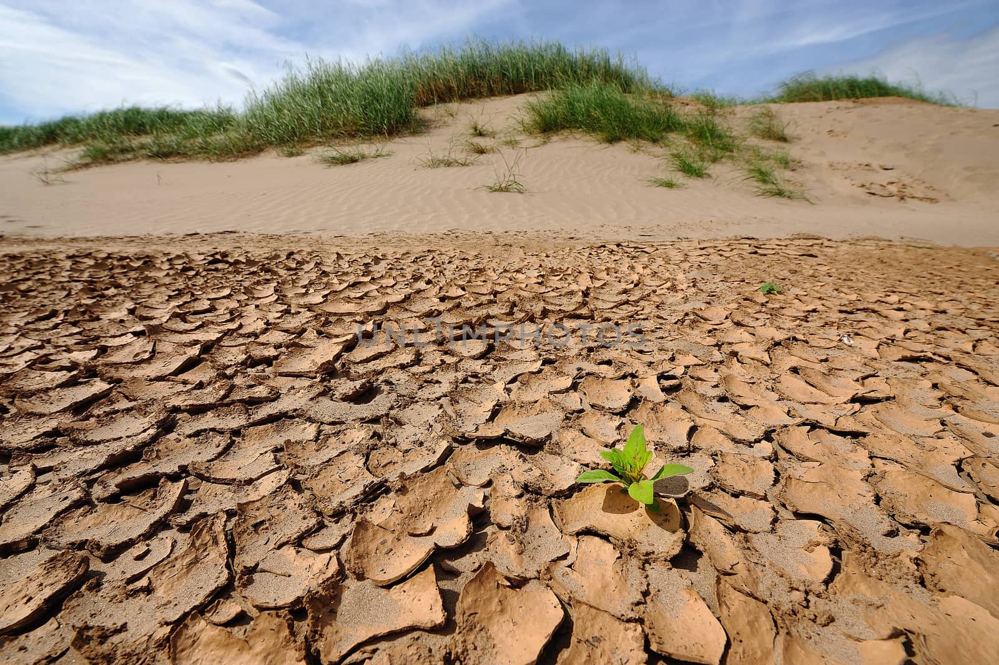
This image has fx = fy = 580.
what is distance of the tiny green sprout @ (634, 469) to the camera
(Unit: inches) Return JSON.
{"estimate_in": 17.2}
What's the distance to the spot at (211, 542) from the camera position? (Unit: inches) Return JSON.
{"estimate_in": 15.7}
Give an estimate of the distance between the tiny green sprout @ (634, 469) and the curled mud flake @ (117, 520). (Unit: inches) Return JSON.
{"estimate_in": 15.0}
